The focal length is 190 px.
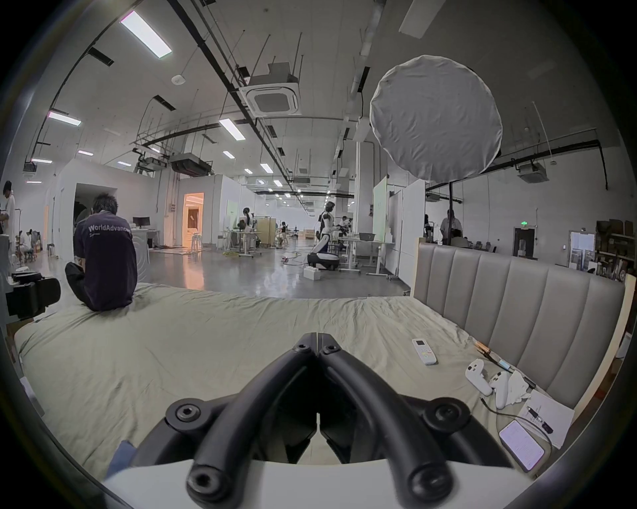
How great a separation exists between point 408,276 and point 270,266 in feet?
9.90

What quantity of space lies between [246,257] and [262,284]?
2.60 metres

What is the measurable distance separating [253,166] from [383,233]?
248.72 inches

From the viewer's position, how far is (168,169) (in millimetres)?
5417

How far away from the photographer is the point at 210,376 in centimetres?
37.9

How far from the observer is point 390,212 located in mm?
4069

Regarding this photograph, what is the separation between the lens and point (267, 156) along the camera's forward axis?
22.528 ft

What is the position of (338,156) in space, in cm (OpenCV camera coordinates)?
(81.4, -399.0, 695.3)

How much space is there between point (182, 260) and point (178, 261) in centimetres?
18.2

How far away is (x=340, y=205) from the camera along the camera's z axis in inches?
285.34

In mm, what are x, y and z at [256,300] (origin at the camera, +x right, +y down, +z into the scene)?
(-335, 248, 967)

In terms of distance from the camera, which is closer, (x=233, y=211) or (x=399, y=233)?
(x=399, y=233)

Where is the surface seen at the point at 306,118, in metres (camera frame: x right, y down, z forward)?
(-0.442, -4.868, 5.555)

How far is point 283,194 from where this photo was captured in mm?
7168

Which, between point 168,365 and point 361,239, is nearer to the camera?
point 168,365

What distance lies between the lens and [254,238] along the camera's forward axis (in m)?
6.32

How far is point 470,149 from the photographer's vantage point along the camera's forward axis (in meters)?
0.75

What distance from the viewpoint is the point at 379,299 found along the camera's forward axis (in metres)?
1.07

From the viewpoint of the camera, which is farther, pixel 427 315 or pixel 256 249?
pixel 256 249

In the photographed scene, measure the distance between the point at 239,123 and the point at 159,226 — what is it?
5.01 metres

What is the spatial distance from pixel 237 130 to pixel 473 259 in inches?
207.85

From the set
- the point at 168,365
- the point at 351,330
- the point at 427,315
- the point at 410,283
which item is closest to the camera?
the point at 168,365

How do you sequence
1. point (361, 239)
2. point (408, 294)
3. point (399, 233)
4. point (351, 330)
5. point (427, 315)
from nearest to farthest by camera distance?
point (351, 330) → point (427, 315) → point (408, 294) → point (399, 233) → point (361, 239)
